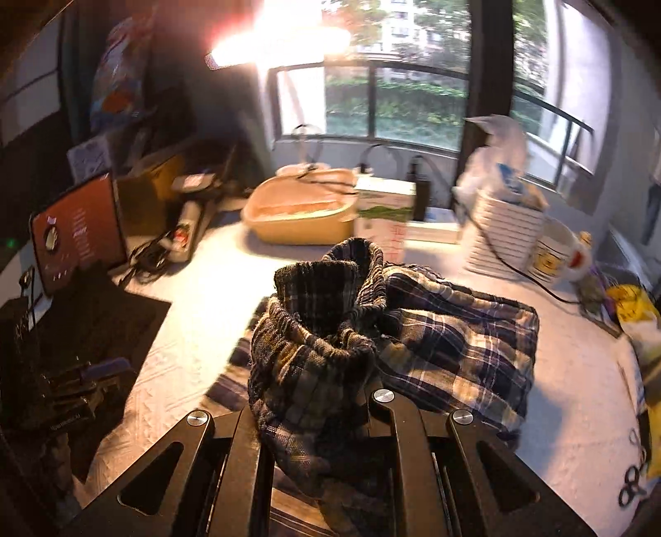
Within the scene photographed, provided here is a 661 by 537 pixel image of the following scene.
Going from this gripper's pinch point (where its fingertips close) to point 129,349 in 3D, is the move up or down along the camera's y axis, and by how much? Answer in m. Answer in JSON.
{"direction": "down", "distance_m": 0.044}

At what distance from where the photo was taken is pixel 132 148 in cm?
30.9

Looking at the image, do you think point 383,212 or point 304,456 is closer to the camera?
point 304,456

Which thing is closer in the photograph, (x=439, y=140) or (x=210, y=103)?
(x=210, y=103)

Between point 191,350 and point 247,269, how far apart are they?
13.7 cm

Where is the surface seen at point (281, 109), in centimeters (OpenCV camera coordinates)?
(-38.6, -141.9, 170.1)

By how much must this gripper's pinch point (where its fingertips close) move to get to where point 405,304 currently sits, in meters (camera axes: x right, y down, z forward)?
(0.040, -0.024, 0.005)

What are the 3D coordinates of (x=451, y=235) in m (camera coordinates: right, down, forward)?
(0.192, -0.074, 0.360)

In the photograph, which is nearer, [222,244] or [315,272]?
[315,272]

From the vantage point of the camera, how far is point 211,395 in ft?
0.670

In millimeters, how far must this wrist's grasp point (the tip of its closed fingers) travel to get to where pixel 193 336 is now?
206

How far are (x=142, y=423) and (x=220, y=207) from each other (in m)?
0.415

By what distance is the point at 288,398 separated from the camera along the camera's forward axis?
71mm

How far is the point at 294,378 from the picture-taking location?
0.070m

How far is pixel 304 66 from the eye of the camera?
1.399m

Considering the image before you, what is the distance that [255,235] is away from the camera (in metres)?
0.395

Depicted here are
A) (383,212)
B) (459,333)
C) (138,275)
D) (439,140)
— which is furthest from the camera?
(439,140)

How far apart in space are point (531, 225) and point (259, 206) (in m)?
0.376

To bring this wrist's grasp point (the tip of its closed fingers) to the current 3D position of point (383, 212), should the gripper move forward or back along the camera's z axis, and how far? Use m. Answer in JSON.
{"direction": "forward", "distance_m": 0.157}

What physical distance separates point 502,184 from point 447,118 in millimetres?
1755

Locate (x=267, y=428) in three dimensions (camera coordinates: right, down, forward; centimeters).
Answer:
(-1.9, 4.5, 6.7)

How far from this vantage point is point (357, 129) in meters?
1.727

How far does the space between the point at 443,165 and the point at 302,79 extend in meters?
1.267

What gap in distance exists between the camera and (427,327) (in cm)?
12.3

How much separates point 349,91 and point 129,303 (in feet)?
6.496

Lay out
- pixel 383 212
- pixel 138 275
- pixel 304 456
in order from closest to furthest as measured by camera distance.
pixel 304 456 < pixel 383 212 < pixel 138 275

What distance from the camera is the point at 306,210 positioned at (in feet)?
1.058
